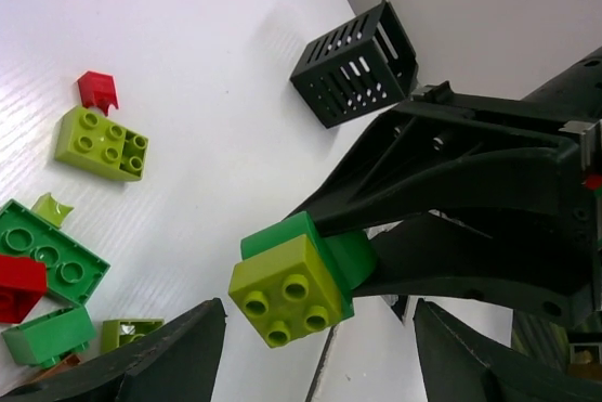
Operator: Tell me how much farther the gripper must advance to line up with the green brick at column 37, row 342. [inches]
Robot: 0.9 in
Operator: How far should the end effector advance along its axis to be level with the red lego at column 15, row 279? [inches]
Robot: 1.8 in
Operator: How far from the tips of my gripper is the yellow-green brick at column 285, row 289? [inches]
Robot: 0.6 in
